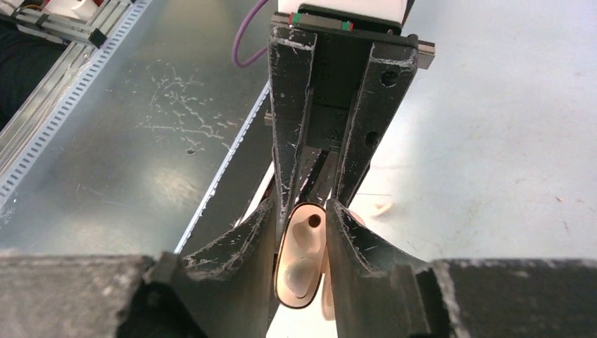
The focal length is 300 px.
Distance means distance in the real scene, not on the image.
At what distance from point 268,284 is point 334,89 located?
0.103 m

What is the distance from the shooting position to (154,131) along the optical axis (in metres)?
0.492

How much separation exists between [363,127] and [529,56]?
0.407 m

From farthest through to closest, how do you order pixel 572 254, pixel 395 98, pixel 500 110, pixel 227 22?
pixel 227 22, pixel 500 110, pixel 572 254, pixel 395 98

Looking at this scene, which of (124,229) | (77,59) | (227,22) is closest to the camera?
(124,229)

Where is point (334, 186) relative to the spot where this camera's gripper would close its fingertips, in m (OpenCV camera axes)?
(0.019, -0.009, 0.017)

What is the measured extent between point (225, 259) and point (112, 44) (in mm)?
681

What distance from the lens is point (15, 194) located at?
505 millimetres

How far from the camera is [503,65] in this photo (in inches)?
16.30

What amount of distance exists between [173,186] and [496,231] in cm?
42.7

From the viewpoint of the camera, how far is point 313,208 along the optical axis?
0.521 ft

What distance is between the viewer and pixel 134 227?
17.20 inches

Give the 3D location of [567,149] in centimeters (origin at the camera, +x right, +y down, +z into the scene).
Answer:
(32.0, -2.4, 35.9)

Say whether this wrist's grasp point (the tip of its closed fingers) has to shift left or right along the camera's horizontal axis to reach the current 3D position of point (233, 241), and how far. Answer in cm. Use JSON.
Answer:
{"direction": "left", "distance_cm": 2.0}

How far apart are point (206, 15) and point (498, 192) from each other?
0.565m

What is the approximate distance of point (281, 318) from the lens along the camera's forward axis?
1.171 feet

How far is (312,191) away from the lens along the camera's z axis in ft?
1.369

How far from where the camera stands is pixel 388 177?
39.1 cm

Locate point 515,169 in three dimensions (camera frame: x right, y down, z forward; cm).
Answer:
(26.0, 0.0, 36.3)

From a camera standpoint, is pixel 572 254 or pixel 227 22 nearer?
pixel 572 254

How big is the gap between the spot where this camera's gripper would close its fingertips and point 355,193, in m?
0.036

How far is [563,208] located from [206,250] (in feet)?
1.345

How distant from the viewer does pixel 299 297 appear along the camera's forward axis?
0.480ft

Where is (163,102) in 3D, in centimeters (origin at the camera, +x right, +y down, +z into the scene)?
(-23.2, -11.3, 51.0)

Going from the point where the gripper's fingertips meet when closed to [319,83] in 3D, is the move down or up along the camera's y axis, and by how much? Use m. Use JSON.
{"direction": "up", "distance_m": 0.064}

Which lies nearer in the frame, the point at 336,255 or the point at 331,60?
the point at 336,255

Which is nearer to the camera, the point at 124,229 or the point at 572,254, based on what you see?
the point at 572,254
